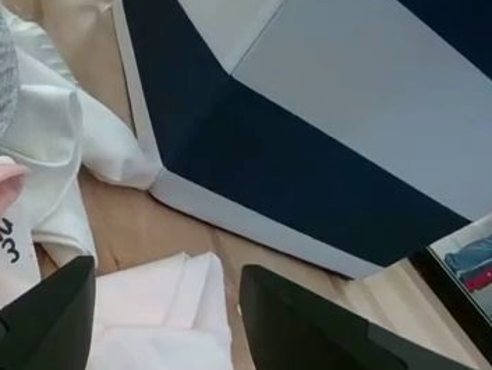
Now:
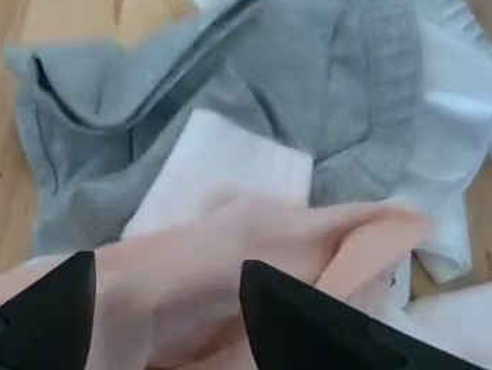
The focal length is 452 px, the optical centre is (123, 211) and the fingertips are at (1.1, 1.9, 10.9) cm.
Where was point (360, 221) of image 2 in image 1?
out of view
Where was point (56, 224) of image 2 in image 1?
out of view
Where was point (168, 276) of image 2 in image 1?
out of view
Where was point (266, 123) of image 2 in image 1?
out of view
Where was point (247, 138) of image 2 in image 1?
out of view
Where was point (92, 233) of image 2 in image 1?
out of view
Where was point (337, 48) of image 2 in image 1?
out of view
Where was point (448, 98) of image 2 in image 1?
[36, 86]
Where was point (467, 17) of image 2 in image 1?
[66, 70]
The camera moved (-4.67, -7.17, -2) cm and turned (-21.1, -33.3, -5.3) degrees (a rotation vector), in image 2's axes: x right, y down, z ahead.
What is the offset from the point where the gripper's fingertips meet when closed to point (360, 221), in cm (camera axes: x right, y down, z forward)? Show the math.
Same point in image 1: out of view, so can't triangulate
Depth by eye ≈ 14.6 cm
Right of the camera = (x - centre x) · depth / focal length = (360 - 123) · 14.6 / 452 = 7.7 cm
Down from the camera = (y - centre y) · depth / focal length = (221 - 211) · 14.6 / 452 = 0.3 cm
Offset = (right, down, depth) - fingertips = (7.7, 0.3, 14.6) - (1.1, 1.9, 10.9) = (6.6, -1.6, 3.7) cm
Would the fingertips close on that exact spot? no
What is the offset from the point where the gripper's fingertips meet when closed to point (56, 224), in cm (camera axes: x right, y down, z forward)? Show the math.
Same point in image 1: out of view, so can't triangulate
Depth by eye ≈ 16.5 cm
Right of the camera = (x - centre x) · depth / focal length = (56 - 123) · 16.5 / 452 = -2.4 cm
Down from the camera = (y - centre y) · depth / focal length = (224 - 211) · 16.5 / 452 = 0.5 cm
Offset = (right, down, depth) - fingertips = (-2.4, 0.5, 16.5) - (1.1, 1.9, 10.9) = (-3.5, -1.4, 5.6) cm
Would the fingertips close on that exact spot? no
